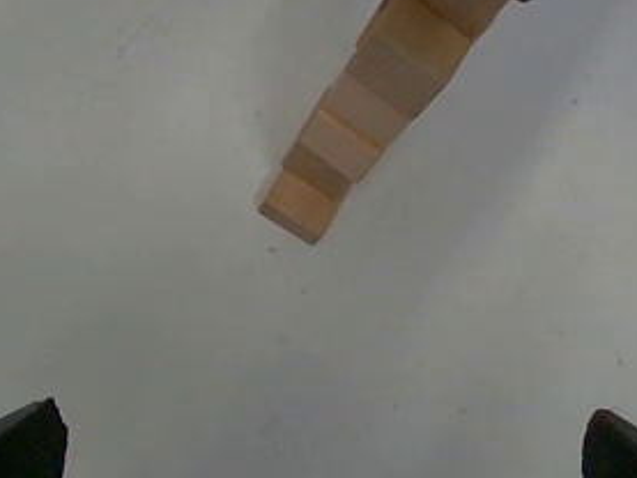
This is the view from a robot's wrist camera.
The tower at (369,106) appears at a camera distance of 32.7 centimeters.
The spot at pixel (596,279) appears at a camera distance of 44.2 centimeters.
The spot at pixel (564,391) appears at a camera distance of 42.0 centimeters.
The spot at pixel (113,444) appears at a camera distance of 35.9 centimeters.
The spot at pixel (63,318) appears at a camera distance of 36.9 centimeters.
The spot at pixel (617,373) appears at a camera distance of 43.0 centimeters.
